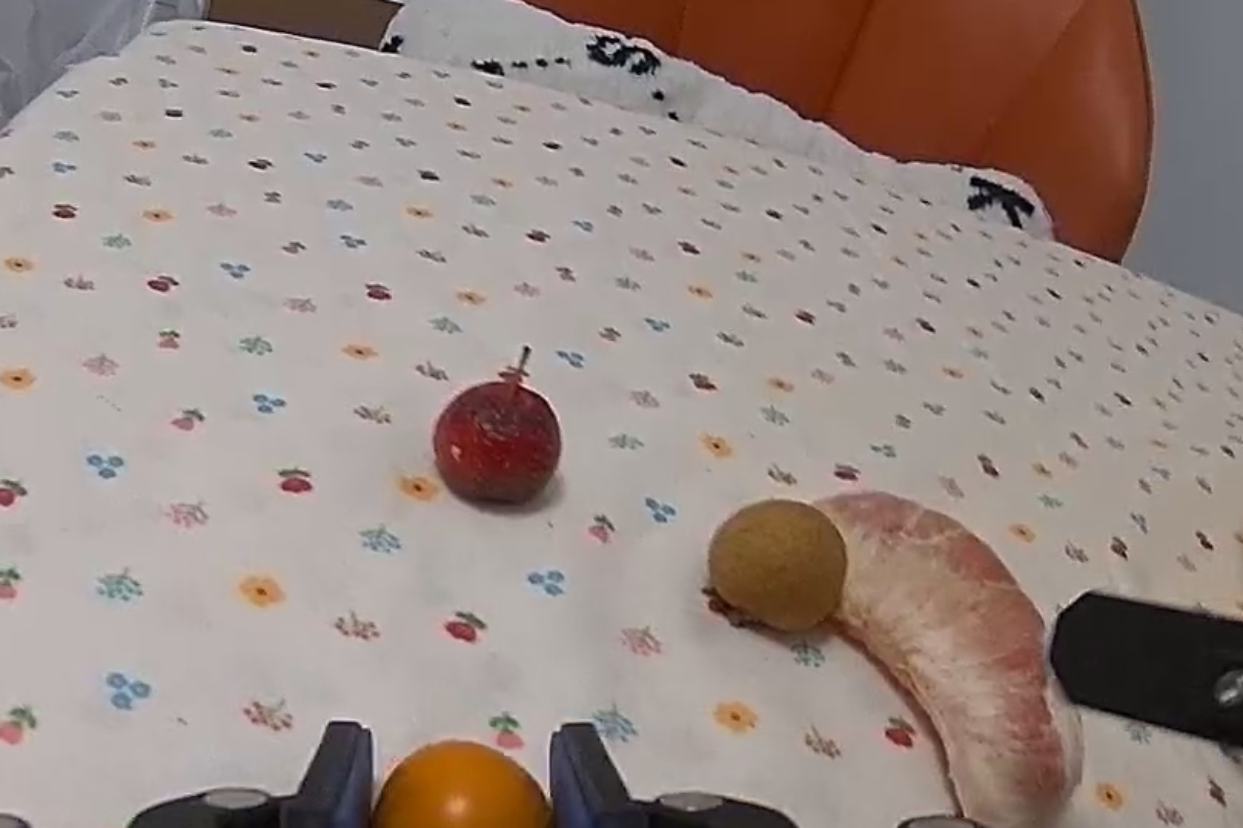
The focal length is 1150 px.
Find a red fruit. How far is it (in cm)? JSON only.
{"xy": [500, 441], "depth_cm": 23.1}
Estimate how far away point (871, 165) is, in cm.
73.5
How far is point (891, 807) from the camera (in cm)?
19.6
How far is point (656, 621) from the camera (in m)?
0.221
